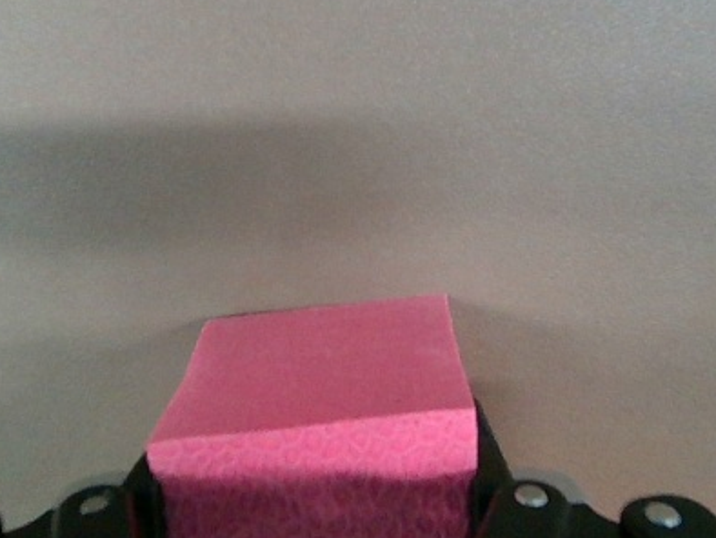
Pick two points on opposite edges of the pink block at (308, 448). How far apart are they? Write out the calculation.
Physical size ≈ 5.7 cm
Edges: (148, 448), (475, 448)
Size in pixels = 475 − 148 = 327 px
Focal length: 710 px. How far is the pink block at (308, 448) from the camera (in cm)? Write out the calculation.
Distance from the camera = focal length × physical size / size in pixels = 710 × 5.7 / 327 = 12.4 cm
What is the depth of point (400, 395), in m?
0.127
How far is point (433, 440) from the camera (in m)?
0.120
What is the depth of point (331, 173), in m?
0.168
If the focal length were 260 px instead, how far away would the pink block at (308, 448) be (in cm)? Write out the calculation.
Distance from the camera = focal length × physical size / size in pixels = 260 × 5.7 / 327 = 4.5 cm
